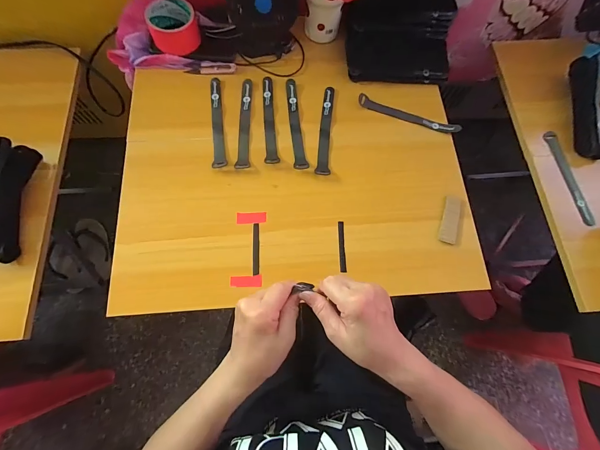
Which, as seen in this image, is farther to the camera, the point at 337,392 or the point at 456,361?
the point at 456,361

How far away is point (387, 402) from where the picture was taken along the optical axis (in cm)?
51.0

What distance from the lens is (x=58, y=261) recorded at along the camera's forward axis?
38.23 inches

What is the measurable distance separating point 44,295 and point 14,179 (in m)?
0.653

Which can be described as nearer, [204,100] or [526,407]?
[204,100]

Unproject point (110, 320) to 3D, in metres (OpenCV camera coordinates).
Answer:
(-0.624, 0.317, 0.944)

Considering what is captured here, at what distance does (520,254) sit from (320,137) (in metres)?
1.104

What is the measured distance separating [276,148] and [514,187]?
3.619ft

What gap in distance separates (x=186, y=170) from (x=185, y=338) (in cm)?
67.5

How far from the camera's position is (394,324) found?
1.043 ft

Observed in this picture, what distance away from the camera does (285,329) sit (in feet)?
1.053

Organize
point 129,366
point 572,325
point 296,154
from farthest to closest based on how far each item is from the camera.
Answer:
point 129,366
point 572,325
point 296,154

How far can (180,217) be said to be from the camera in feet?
1.541

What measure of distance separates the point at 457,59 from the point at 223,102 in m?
0.621

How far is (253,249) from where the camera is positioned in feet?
1.522

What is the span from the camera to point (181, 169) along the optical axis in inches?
18.95

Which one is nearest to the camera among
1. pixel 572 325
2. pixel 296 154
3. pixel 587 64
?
pixel 296 154

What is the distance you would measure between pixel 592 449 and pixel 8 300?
47.39 inches

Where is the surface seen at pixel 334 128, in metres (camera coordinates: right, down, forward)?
(0.064, -0.181, 0.533)

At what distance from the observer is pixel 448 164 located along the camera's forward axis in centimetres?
50.3

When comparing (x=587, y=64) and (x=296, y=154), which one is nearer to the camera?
(x=296, y=154)

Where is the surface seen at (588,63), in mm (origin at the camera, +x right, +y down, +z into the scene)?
(580, -325, 575)

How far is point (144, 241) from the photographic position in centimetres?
44.9
